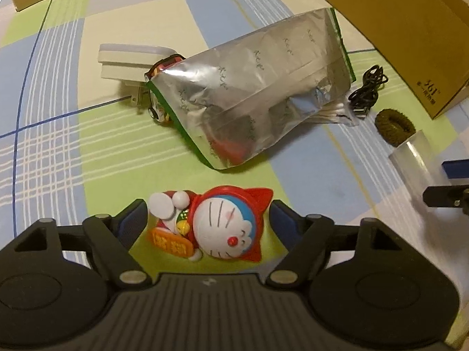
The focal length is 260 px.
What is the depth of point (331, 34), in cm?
20.7
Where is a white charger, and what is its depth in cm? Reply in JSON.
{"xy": [127, 60], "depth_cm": 18.0}
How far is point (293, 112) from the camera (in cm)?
17.8
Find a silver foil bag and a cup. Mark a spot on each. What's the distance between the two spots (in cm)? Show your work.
Silver foil bag: at (251, 95), depth ≈ 16.9 cm
Cup: at (413, 157), depth ≈ 18.5 cm
Difference in the image plane ≈ 16.9 cm
Depth difference = 18.5 − 16.9 = 1.6 cm
Total distance = √(difference in the image plane² + depth difference²) = √(16.9² + 1.6²) = 17.0 cm
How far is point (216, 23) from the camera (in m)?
0.296
